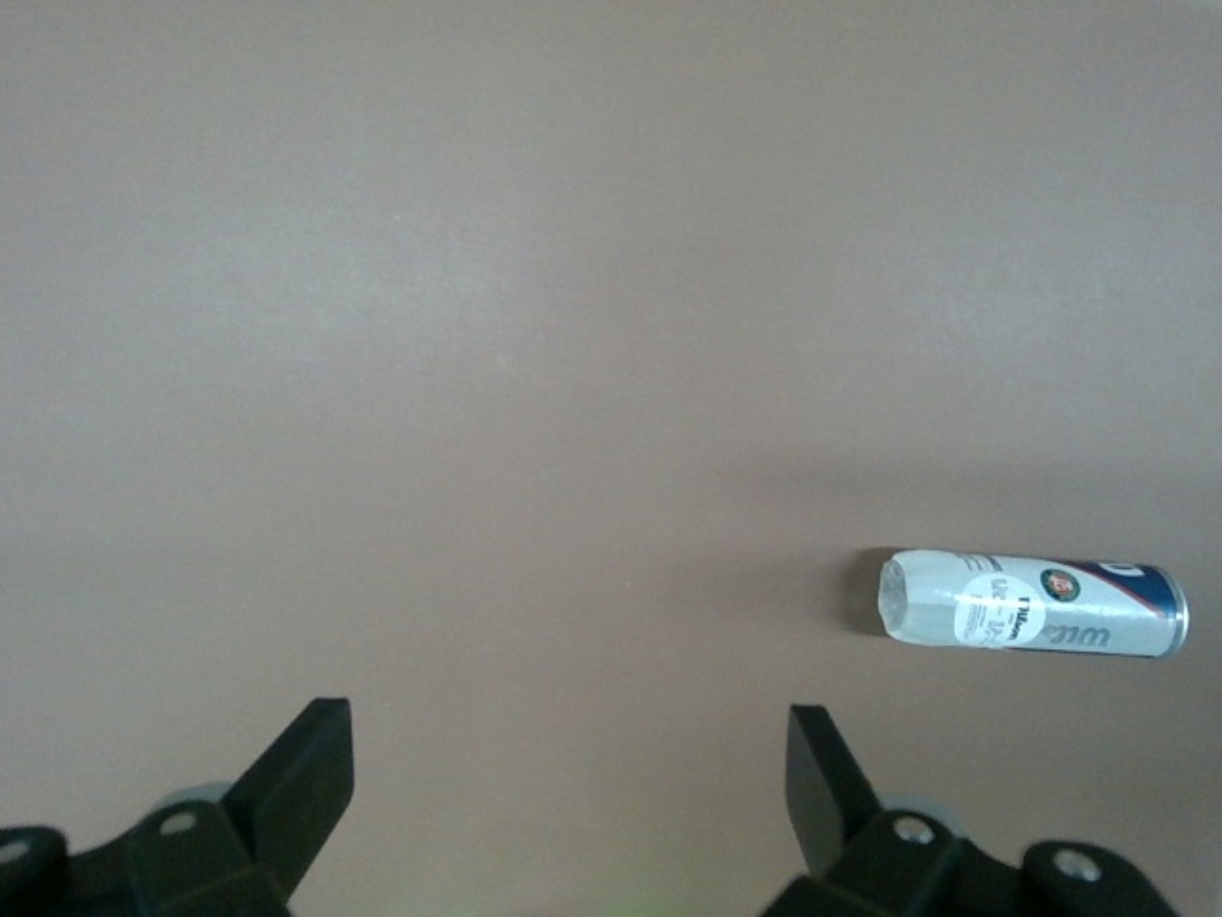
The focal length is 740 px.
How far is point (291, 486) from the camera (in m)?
0.609
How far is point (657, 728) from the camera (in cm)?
64.2
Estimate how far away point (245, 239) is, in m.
0.582
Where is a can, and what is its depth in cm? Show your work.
Position in the image: (940, 597)
Edge pixels: (1031, 649), (1036, 559)
Apparent span = sqrt((1036 - 1031)**2 + (649 - 559)**2) = 90 px
Physical span ~ 6.9 cm
Distance = focal length * physical span / apparent span = 740 * 6.9 / 90 = 56.7 cm
